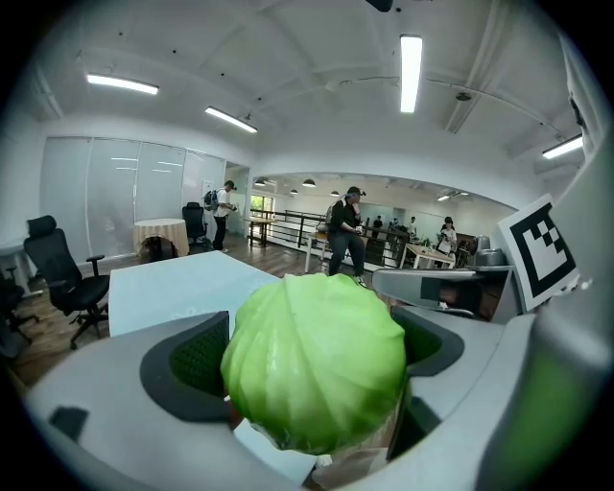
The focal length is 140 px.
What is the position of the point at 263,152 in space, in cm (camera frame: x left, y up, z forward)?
(128.1, 264.4, 373.5)

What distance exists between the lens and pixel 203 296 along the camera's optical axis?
528 millimetres

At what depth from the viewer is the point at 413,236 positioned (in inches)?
153.94

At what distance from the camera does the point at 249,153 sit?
366.2 centimetres

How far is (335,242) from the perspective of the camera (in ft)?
6.72

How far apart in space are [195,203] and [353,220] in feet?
10.67

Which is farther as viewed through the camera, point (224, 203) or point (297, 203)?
point (297, 203)

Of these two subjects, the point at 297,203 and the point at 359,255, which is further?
the point at 297,203

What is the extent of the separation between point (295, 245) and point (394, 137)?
3.50 metres

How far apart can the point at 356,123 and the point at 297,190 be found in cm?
348.7

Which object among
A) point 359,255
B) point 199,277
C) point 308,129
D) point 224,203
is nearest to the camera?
point 199,277

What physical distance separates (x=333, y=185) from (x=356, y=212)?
3.22 metres

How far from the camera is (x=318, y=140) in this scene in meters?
3.00

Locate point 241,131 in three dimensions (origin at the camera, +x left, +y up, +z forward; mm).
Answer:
(1778, 3013, 3137)

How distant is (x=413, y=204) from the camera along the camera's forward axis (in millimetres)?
4000

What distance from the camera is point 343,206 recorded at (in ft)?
7.04

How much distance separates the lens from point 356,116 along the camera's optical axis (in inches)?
97.14

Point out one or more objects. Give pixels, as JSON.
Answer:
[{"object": "cabbage", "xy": [317, 362]}]
